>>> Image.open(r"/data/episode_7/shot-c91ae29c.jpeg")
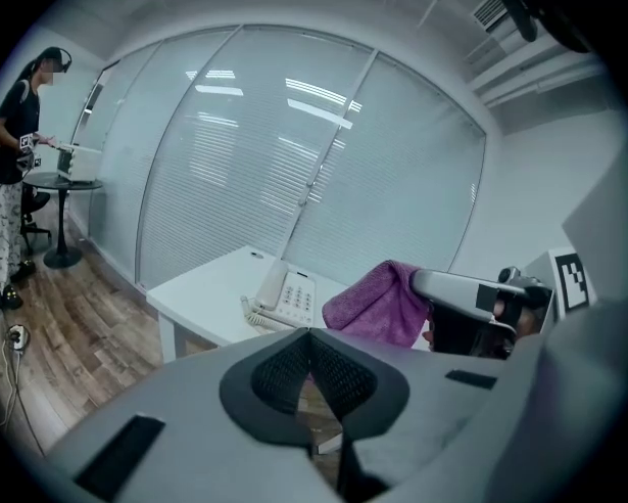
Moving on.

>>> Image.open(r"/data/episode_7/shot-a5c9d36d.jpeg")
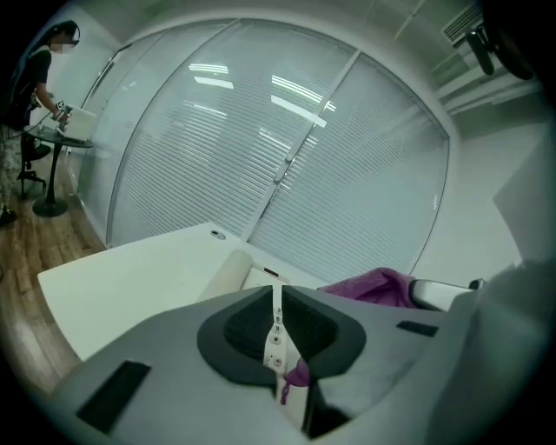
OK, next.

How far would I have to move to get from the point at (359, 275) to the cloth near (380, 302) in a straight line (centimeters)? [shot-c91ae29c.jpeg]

About 77 cm.

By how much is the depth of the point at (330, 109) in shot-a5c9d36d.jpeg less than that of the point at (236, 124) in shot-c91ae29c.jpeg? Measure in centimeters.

13 cm.

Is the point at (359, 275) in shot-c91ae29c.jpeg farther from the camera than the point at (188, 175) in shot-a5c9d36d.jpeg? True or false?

True.

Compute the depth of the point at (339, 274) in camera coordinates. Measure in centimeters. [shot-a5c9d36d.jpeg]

About 67 cm.

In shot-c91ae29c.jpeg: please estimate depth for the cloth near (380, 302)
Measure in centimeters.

About 15 cm.

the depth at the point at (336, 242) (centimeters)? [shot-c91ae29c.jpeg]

About 85 cm.

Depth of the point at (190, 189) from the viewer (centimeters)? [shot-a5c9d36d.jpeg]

About 60 cm.

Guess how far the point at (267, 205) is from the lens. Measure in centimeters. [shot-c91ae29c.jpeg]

About 79 cm.

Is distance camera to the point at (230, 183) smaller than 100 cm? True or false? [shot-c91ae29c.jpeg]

True.

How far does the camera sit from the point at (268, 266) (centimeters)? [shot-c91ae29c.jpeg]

About 67 cm.

